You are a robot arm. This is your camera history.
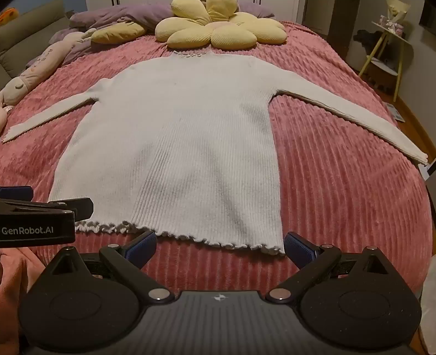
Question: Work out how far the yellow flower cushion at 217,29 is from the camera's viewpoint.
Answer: 59.6 centimetres

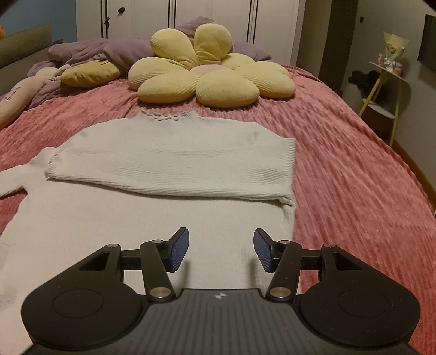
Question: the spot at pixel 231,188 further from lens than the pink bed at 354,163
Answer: nope

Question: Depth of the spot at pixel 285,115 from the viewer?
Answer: 41.8 centimetres

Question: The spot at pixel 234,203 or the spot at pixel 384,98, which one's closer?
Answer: the spot at pixel 234,203

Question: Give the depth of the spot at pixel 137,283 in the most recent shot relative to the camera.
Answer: 15.6 centimetres

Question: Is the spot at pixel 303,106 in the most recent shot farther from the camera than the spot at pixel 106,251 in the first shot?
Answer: yep

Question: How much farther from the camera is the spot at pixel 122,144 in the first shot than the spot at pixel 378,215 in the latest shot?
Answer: 8.9 centimetres

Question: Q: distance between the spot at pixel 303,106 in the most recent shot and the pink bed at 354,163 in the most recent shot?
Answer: 23.0 centimetres

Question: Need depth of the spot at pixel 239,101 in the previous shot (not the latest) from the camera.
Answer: 37.5 centimetres

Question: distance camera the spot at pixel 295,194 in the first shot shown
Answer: 25.9 centimetres

